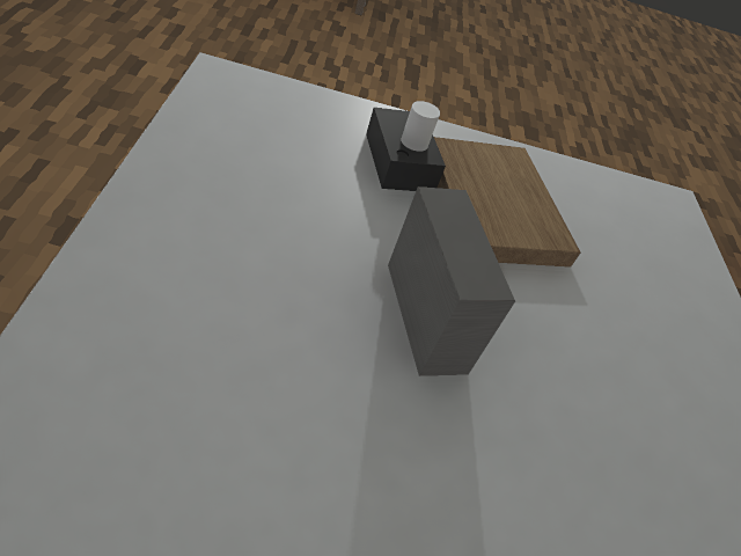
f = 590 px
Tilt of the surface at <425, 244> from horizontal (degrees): 90
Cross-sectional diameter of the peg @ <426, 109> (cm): 4.2
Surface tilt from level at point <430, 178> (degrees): 90
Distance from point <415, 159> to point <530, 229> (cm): 19.2
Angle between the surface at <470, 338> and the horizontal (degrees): 90
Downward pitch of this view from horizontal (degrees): 45
